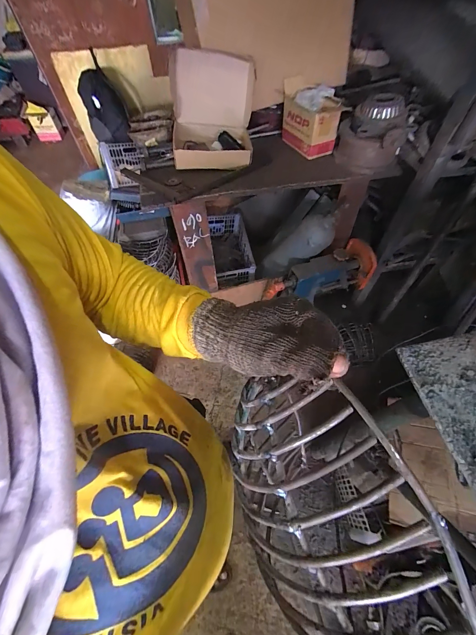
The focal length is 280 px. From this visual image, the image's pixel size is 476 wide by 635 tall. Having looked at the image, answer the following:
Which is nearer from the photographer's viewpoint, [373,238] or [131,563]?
[131,563]

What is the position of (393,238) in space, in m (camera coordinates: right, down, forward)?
(0.712, -0.361, 1.267)

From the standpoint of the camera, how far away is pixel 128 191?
1.36 m

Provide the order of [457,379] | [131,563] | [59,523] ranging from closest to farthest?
[59,523] → [131,563] → [457,379]

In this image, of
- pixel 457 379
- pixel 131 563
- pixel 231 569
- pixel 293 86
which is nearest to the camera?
pixel 131 563

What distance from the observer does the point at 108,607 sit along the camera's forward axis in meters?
0.19

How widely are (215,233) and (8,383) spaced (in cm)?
160.4

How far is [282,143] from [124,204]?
83.1 cm

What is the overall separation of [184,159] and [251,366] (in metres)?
0.97

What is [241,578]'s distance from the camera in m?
0.96

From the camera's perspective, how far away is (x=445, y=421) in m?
0.39

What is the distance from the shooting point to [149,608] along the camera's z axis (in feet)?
0.70

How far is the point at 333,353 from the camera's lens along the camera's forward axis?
18.9 centimetres

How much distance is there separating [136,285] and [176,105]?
40.44 inches

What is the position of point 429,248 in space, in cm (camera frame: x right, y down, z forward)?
(85.6, -31.0, 123.9)

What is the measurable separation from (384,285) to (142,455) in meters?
2.26

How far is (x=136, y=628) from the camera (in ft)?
0.68

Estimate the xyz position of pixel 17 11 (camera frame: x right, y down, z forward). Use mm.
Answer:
(-959, -1332, 1203)

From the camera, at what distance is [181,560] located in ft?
0.76

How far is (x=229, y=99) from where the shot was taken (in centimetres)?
101.0

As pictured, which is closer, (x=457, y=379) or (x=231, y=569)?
(x=457, y=379)

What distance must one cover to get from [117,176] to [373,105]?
114.8 centimetres

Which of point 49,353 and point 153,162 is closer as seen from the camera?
point 49,353
